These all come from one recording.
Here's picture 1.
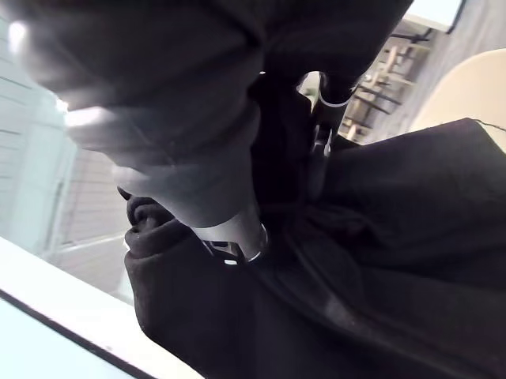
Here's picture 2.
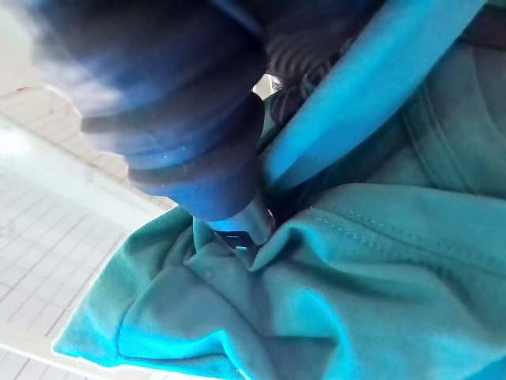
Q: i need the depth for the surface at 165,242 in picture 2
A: 10.2 centimetres
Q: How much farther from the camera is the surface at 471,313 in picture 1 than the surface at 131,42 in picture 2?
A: 5.1 centimetres
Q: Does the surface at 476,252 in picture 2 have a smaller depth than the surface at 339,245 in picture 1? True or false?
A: true
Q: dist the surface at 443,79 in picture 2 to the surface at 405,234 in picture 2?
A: 4.9 centimetres
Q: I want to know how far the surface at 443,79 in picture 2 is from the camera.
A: 7.3 centimetres
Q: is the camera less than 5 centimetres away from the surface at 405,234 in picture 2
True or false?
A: false
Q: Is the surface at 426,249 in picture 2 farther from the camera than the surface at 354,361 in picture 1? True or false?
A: false
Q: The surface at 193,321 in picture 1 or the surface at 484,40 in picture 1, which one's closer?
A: the surface at 193,321 in picture 1
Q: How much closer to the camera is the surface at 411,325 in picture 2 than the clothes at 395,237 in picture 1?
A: 3.9 centimetres
